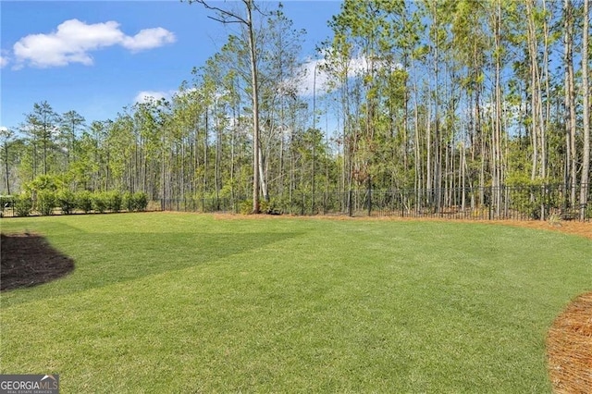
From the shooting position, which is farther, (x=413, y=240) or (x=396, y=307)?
(x=413, y=240)

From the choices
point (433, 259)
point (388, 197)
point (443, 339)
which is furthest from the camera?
point (388, 197)

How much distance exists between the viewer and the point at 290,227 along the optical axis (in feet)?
29.5

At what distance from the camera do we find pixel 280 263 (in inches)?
192

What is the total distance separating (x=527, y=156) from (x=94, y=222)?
58.5 feet

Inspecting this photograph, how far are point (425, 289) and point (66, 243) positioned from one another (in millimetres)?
7128

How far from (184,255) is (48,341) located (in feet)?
9.99

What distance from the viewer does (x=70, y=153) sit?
123 feet

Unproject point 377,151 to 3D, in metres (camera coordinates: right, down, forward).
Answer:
(4.15, -2.32, 16.39)

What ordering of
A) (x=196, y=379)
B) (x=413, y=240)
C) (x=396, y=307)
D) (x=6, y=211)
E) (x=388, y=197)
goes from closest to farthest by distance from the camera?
(x=196, y=379) → (x=396, y=307) → (x=413, y=240) → (x=388, y=197) → (x=6, y=211)

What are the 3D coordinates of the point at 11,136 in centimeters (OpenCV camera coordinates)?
(-3239, -690, 3681)

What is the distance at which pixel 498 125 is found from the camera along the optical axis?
40.6 feet

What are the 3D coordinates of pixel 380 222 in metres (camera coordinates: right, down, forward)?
(2.59, 0.78, 9.90)

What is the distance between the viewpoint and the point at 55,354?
2.24m

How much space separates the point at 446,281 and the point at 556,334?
138 cm

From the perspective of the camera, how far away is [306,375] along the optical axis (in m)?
2.05

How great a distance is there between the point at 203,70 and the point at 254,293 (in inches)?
837

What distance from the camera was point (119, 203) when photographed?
67.2ft

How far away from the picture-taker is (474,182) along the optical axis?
65.9ft

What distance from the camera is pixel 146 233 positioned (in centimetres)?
833

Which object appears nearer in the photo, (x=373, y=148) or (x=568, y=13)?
(x=568, y=13)

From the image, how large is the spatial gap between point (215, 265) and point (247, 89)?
14.4 meters
